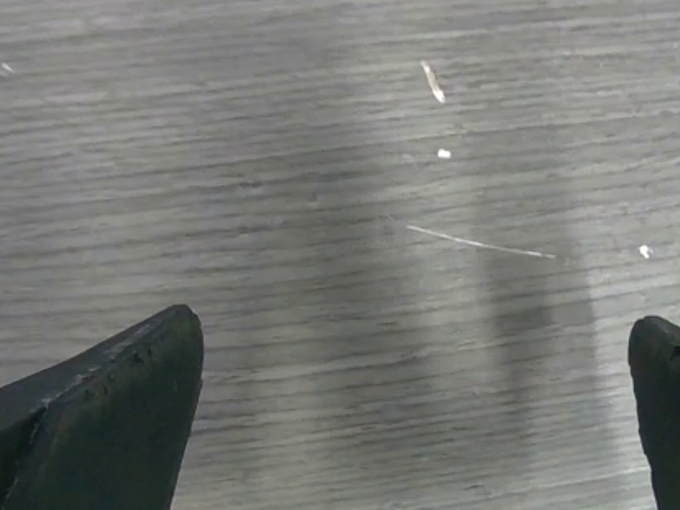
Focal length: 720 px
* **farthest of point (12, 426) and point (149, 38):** point (149, 38)
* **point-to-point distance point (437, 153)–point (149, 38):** 7.4 centimetres
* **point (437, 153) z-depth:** 17.3 centimetres
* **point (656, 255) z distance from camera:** 17.1 centimetres
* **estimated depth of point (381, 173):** 17.4 centimetres
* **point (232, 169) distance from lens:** 17.5 centimetres
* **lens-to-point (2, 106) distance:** 17.8 centimetres
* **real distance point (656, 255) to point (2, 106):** 16.2 centimetres
